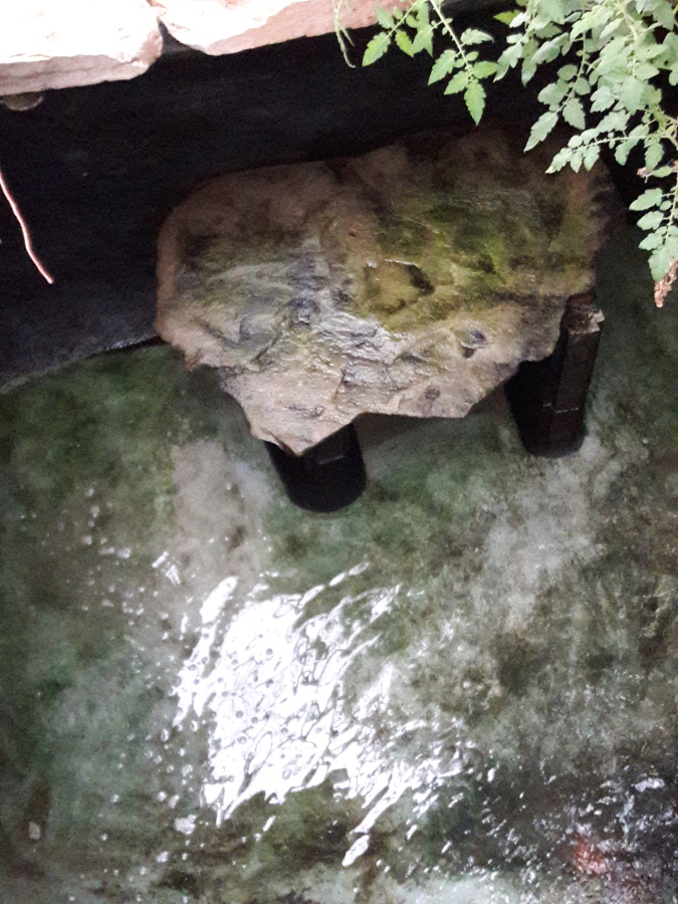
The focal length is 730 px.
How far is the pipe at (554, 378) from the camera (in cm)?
119.4
